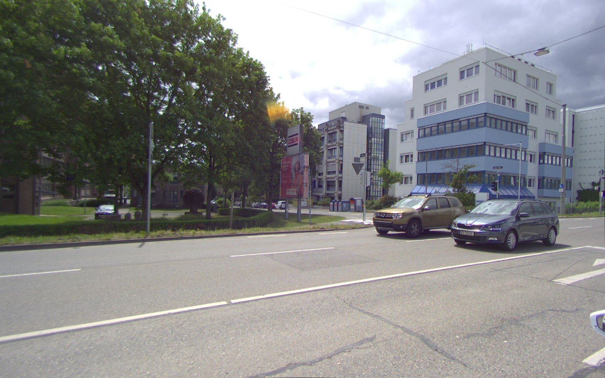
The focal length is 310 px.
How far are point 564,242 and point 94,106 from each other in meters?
19.6

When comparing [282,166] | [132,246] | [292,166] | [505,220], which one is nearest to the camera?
[132,246]

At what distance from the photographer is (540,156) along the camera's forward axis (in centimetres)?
4822

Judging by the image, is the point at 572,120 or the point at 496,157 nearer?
the point at 496,157

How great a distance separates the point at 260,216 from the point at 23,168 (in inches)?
446

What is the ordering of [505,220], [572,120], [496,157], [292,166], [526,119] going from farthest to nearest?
1. [572,120]
2. [526,119]
3. [496,157]
4. [292,166]
5. [505,220]

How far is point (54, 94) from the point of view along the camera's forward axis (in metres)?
14.2

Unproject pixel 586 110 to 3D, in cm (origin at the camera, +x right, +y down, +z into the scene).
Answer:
(5578, -1547, 6146)

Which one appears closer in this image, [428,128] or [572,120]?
[428,128]

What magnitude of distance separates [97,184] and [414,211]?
47.4 ft

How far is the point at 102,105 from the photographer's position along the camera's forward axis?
14.5 meters

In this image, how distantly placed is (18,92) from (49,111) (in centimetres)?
129

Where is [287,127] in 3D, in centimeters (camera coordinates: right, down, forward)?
(-130, -468, 2369)

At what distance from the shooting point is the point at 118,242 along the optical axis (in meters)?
9.16

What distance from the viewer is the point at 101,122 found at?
15776mm

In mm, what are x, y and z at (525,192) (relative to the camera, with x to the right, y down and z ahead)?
(31294, 136, 43993)

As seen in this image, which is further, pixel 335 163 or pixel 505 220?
pixel 335 163

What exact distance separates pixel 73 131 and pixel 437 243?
15453 millimetres

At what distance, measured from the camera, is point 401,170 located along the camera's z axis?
54.5m

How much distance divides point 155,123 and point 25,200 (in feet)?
87.2

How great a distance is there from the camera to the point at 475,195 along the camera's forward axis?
3297 cm

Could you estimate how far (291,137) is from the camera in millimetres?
23125

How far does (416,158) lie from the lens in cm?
5064
